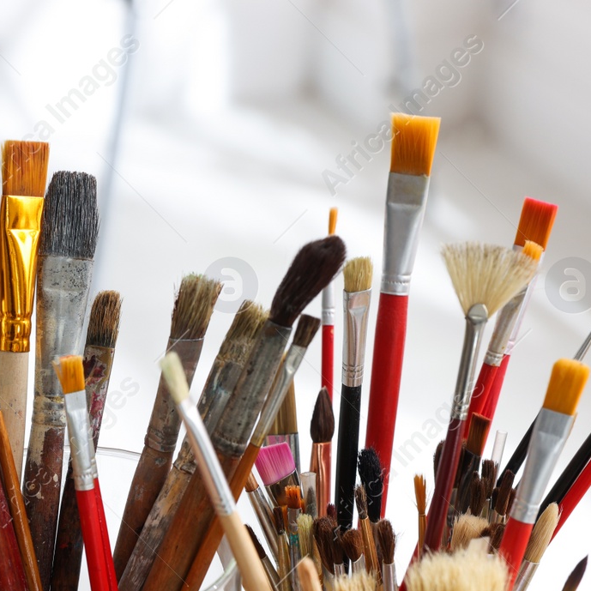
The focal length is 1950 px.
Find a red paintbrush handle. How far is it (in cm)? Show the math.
Location: (386, 380)
Edge pixels: (383, 509), (392, 295)
Span in pixels = √((392 − 383)² + (509 − 295)²) = 214 px
True span ≈ 7.7 cm
Depth = focal length × true span ÷ span in pixels = 1950 × 7.7 ÷ 214 = 70.2 cm
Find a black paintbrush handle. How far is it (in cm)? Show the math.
Location: (346, 455)
Edge pixels: (342, 530), (351, 387)
Span in pixels = √((351 − 342)² + (530 − 387)²) = 143 px
True span ≈ 5.2 cm
Depth = focal length × true span ÷ span in pixels = 1950 × 5.2 ÷ 143 = 70.9 cm
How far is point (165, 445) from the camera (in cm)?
67.8
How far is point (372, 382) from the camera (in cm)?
71.0
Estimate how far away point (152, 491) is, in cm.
67.9
